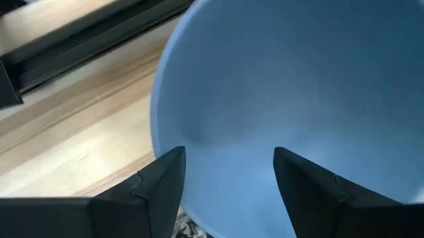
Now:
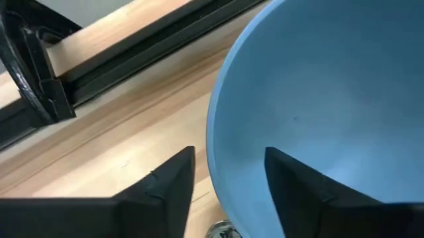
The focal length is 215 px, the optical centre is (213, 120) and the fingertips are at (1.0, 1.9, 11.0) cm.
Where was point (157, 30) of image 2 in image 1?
[113, 13]
